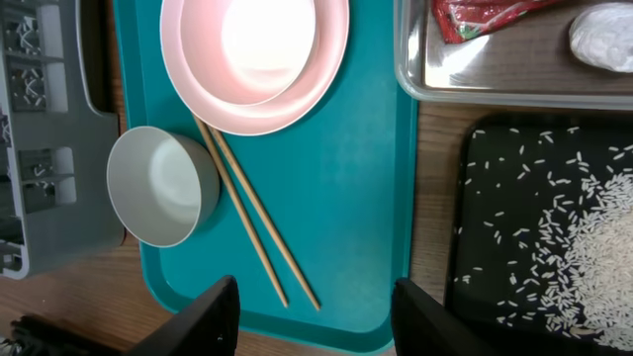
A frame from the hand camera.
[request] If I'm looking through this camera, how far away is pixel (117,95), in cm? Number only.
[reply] 37.5
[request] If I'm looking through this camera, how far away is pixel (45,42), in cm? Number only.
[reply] 30.7
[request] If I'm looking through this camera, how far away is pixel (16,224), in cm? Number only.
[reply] 43.2
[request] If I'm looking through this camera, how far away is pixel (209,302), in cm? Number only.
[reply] 7.5
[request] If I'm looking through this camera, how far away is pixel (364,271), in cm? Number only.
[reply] 30.1
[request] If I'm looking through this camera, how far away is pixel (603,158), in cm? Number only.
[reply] 22.5
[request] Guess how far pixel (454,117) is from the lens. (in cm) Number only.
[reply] 25.6
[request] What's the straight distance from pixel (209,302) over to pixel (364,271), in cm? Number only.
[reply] 24.4
